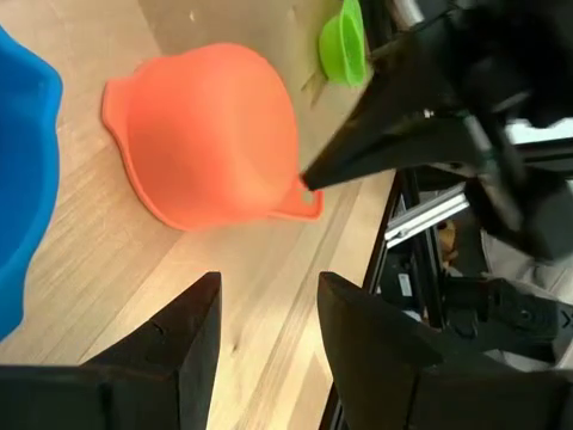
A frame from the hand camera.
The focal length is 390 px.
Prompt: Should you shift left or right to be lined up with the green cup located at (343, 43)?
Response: right

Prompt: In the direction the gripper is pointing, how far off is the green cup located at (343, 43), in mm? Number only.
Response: 206

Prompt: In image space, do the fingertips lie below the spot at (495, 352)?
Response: no

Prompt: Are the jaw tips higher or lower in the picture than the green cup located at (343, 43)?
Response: lower

